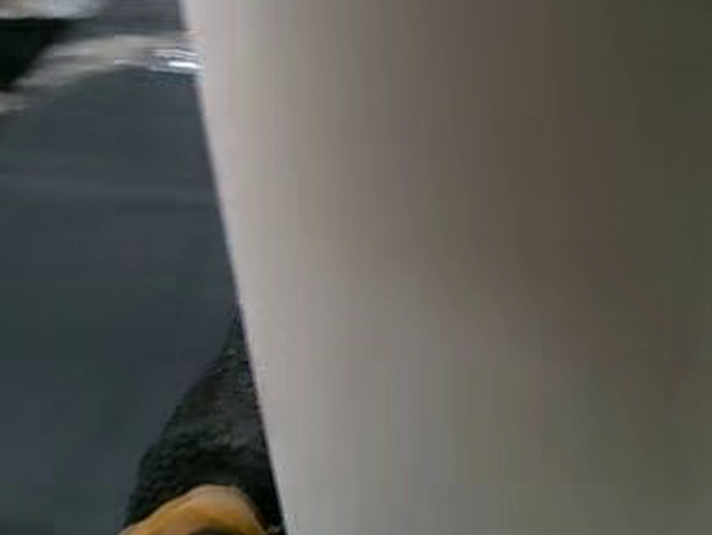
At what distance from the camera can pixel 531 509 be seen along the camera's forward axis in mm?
57

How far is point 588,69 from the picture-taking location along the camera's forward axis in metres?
0.041

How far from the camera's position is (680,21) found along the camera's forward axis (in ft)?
0.124

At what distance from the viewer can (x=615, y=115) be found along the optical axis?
42mm

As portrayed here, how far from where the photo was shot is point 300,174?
0.161ft

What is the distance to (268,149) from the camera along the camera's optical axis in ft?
0.163

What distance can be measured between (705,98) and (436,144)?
0.049ft

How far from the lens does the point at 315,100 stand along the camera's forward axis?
0.149 feet

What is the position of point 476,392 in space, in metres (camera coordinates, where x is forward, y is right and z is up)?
(0.051, 0.008, -0.008)

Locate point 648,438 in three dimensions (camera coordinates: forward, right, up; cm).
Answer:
(5.0, 1.9, -1.1)

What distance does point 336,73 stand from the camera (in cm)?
4.4

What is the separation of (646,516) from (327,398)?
0.024m

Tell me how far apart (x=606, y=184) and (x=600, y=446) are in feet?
0.060

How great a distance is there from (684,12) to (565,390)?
24 mm

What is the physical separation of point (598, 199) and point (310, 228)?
1.9 centimetres

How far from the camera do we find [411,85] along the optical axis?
0.043 meters

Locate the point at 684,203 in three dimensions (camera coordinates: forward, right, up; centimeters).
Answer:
(4.3, 1.9, 0.4)
